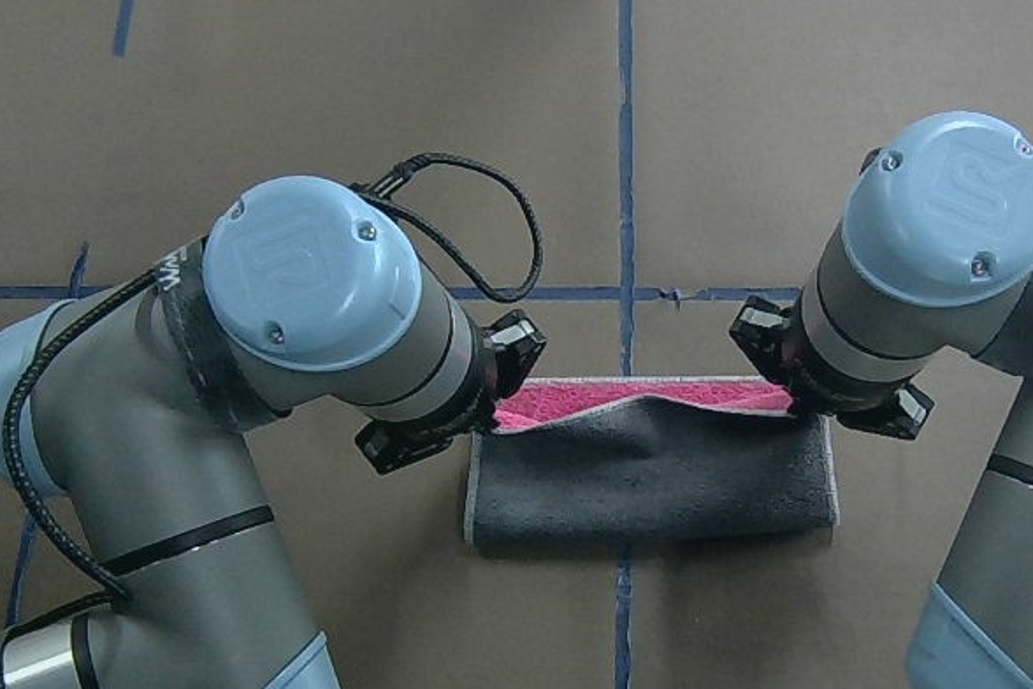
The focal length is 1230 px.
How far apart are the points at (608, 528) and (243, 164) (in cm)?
40.4
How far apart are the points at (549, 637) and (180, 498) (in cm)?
34.2
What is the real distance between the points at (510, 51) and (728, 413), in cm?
35.9
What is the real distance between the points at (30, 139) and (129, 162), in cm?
7.9
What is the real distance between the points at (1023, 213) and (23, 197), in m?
0.769
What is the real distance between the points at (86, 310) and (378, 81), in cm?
50.9
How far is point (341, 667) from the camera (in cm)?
79.8
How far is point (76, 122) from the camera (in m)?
0.942
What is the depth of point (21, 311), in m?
0.889
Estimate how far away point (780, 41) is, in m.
0.980
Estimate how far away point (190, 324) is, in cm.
50.1
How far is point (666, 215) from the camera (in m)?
0.923
